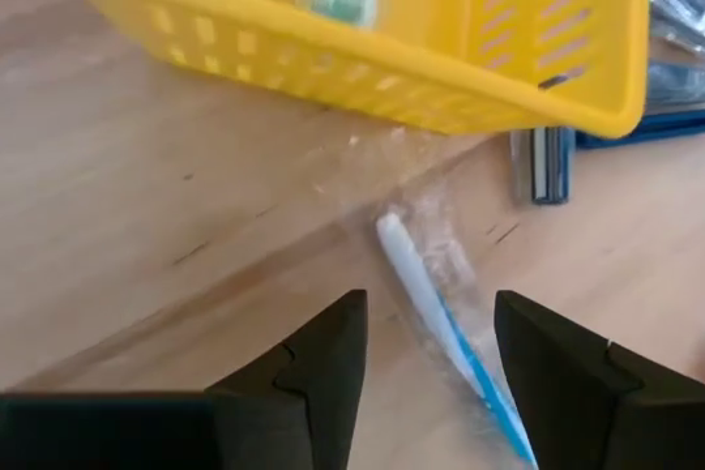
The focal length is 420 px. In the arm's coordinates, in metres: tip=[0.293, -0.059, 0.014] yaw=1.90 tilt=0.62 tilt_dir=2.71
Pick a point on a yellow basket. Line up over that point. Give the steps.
Yellow basket: pixel (405, 59)
Where the gripper would land: (408, 308)
Gap right in the picture ≈ -0.029 m
Gap up in the picture ≈ 0.043 m
Picture right, in the arm's axes = (cos(yaw), sin(yaw)) = (cos(1.90), sin(1.90)) = (-0.323, 0.946)
Picture up, in the arm's axes = (-sin(yaw), cos(yaw)) = (-0.946, -0.323)
Move = gap right * picture right + gap up * picture up = -0.029 * (-0.323, 0.946) + 0.043 * (-0.946, -0.323) = (-0.031, -0.041) m
Target = tip + move = (0.293, -0.059) + (-0.031, -0.041) = (0.262, -0.100) m
Length of the move = sqrt((-0.031)^2 + (-0.041)^2) = 0.051 m
Lined up to begin with (within 0.02 m)? 0.051 >= 0.02, so no
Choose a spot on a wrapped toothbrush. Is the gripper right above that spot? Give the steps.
Wrapped toothbrush: pixel (438, 328)
Where the gripper would land: (408, 308)
Gap right in the picture ≈ 0.009 m
Gap up in the picture ≈ -0.006 m
Picture right, in the arm's axes = (cos(yaw), sin(yaw)) = (cos(1.90), sin(1.90)) = (-0.323, 0.946)
Picture up, in the arm's axes = (-sin(yaw), cos(yaw)) = (-0.946, -0.323)
Move = gap right * picture right + gap up * picture up = 0.009 * (-0.323, 0.946) + (-0.006) * (-0.946, -0.323) = (0.003, 0.010) m
Target = tip + move = (0.293, -0.059) + (0.003, 0.010) = (0.296, -0.049) m
Length of the move = sqrt(0.003^2 + 0.010^2) = 0.010 m
Lined up (within 0.02 m)? 0.010 < 0.02, so yes
